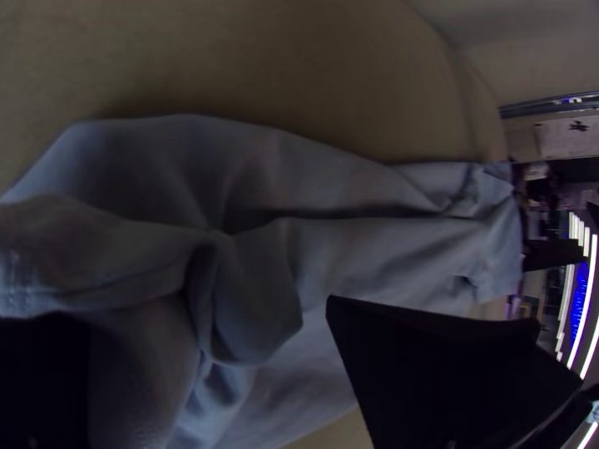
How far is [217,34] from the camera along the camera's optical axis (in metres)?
0.127

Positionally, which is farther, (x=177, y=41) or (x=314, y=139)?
(x=314, y=139)

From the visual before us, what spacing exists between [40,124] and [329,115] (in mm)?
160

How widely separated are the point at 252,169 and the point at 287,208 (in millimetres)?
27

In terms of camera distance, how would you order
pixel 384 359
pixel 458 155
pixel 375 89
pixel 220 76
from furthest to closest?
pixel 458 155
pixel 375 89
pixel 220 76
pixel 384 359

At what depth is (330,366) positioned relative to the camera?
0.537 ft

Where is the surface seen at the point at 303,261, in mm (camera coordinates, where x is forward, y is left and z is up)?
(142, -2, -18)

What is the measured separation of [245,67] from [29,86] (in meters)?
0.111

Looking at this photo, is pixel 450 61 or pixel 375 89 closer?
pixel 375 89

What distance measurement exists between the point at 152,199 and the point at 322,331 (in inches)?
4.45

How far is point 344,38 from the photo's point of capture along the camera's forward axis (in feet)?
0.642

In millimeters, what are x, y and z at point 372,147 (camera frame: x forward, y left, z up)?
(200, -54, 55)

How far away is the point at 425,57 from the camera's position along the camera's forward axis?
0.970 ft

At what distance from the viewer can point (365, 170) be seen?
176 mm

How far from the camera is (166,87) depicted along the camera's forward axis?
11.2 centimetres

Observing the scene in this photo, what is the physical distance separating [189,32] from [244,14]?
4.4 centimetres

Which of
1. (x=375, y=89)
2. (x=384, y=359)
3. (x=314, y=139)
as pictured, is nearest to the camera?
(x=384, y=359)

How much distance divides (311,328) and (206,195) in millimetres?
90

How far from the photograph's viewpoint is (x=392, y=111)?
0.740ft

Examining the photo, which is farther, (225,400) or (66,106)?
(225,400)

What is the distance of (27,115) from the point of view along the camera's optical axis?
0.074 m

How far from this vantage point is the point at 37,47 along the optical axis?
0.230 feet

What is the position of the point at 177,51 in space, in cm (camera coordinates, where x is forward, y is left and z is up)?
(11.4, 5.6, 8.7)
